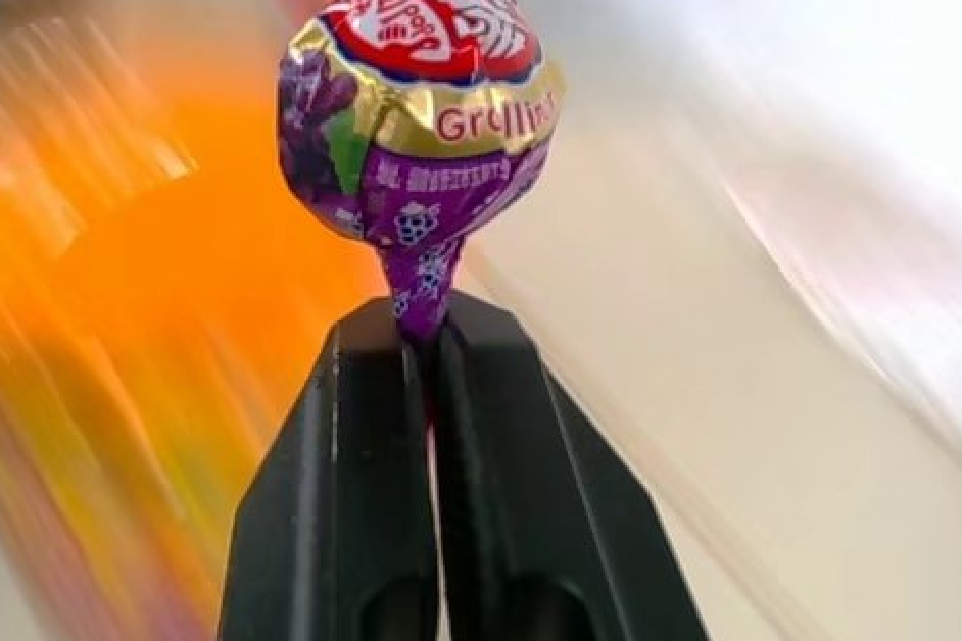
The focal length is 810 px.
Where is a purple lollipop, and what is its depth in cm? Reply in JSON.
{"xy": [417, 131], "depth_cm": 7.1}
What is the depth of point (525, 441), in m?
0.07
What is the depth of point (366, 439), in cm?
6.7
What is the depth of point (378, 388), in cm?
7.3
